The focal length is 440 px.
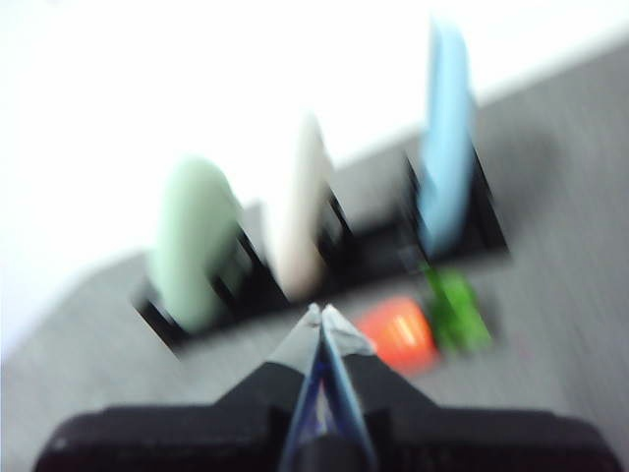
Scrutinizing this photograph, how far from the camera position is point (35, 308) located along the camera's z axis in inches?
43.44

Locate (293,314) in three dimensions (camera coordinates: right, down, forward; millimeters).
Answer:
(-31, 86, 478)

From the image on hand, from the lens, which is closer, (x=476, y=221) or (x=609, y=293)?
(x=609, y=293)

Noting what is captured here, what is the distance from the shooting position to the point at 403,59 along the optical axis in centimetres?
69.8

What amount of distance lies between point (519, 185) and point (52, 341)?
80.4 centimetres

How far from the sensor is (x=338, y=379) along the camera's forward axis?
0.306 feet

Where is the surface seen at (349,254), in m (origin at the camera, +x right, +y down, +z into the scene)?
(0.032, 0.023, 0.525)

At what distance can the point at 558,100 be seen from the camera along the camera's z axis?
0.61 metres

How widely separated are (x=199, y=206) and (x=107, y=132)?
1.671ft

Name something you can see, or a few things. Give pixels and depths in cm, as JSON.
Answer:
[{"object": "beige plate", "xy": [300, 221], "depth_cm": 39.3}, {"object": "blue plate", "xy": [448, 147], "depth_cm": 30.7}, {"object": "orange-red carrot", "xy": [399, 334], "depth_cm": 33.6}, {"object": "green plate", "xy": [193, 242], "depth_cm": 43.7}, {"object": "black plate rack", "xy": [368, 246], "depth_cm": 53.5}]

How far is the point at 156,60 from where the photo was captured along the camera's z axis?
744mm

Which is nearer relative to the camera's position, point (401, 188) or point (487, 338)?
point (487, 338)

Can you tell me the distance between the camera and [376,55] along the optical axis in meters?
0.70

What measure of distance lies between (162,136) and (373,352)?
80.9cm

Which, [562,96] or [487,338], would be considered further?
[562,96]

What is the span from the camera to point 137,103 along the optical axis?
2.602 ft

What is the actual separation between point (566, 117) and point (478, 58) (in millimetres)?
186

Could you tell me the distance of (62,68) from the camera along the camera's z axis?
0.77 metres
